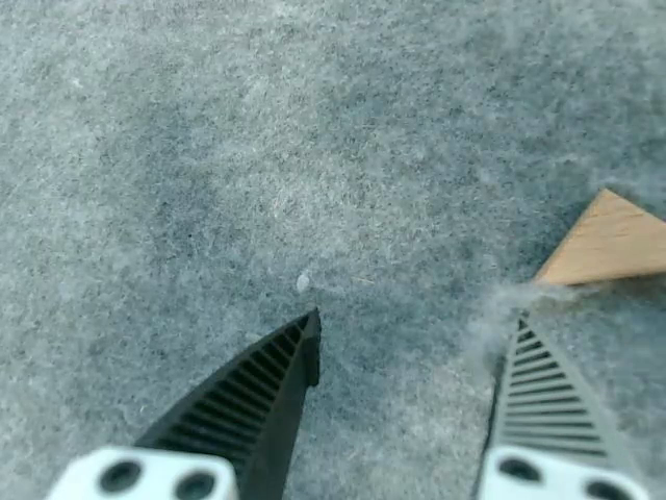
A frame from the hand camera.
<question>Please tell me whether point (52,184) or point (332,334) is farther from the camera.</question>
<answer>point (52,184)</answer>
<question>Can you measure point (98,117) to point (608,354)? (Unit: centimetres)</question>
<answer>19.5</answer>
<question>Tell me if point (588,368) is beyond 20 cm from the camera.</question>
<answer>no</answer>
<question>Report the depth value at point (98,117). (Unit: centimetres)</question>
<answer>18.7</answer>
<question>How far back from the lens is point (101,248)? (Unit: centimetres)</question>
<answer>17.5</answer>
<question>How far away does point (608,354) sit from the point where this was shot? (Unit: centimetres)</question>
<answer>12.7</answer>
